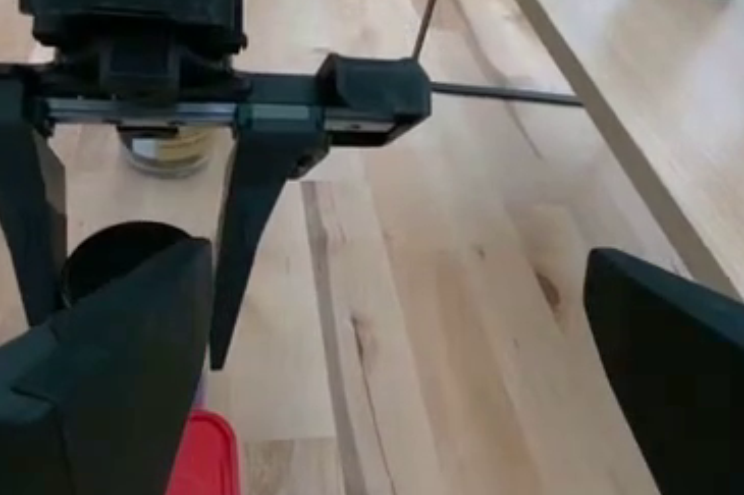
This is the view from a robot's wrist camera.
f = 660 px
Starting from the centre of the picture, which direction leads away from the lid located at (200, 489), left or right? -> right
If the image were flipped top to bottom before planning, on which side, left or right, would the lid appear? -> left
